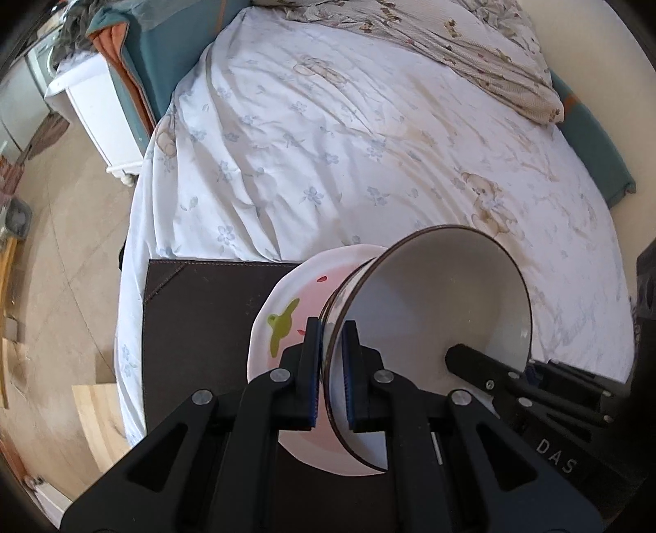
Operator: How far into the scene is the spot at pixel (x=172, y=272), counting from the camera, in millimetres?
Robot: 221 mm
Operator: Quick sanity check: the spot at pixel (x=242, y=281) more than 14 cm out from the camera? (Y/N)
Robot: Y
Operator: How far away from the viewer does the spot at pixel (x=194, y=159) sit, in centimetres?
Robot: 26.1 cm
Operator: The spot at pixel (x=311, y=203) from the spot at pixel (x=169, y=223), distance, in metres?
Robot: 0.163 m
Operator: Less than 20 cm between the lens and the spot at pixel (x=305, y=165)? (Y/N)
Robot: N
